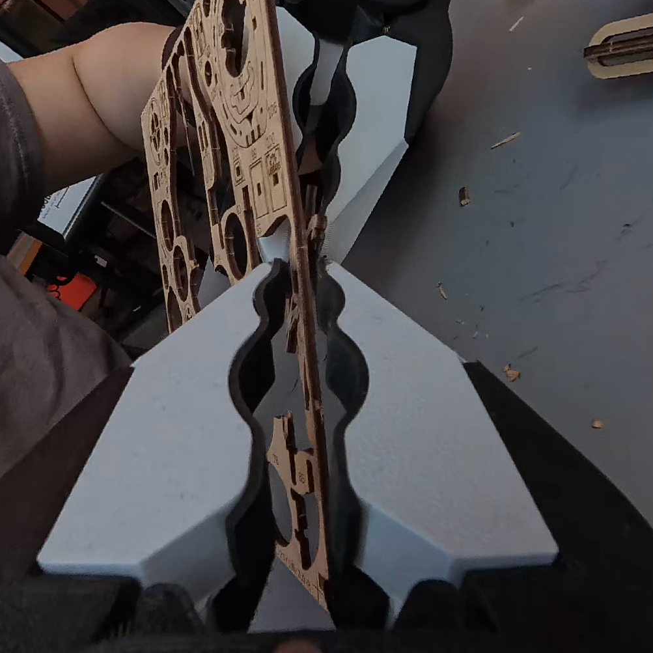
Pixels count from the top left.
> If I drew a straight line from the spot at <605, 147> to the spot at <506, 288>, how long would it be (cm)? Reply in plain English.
Between the spot at <605, 147> and the spot at <506, 288>, the distance is 5.7 cm.
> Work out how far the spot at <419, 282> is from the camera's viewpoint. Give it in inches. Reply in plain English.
From the viewpoint of this photo, the spot at <419, 282> is 8.4 in away.
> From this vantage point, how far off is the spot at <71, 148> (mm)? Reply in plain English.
The spot at <71, 148> sits 405 mm from the camera.
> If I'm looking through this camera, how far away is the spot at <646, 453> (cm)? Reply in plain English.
The depth of the spot at <646, 453> is 12.6 cm.
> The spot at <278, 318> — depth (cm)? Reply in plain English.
From where the picture was taken, the spot at <278, 318> is about 12.8 cm away.
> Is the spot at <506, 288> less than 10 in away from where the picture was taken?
yes
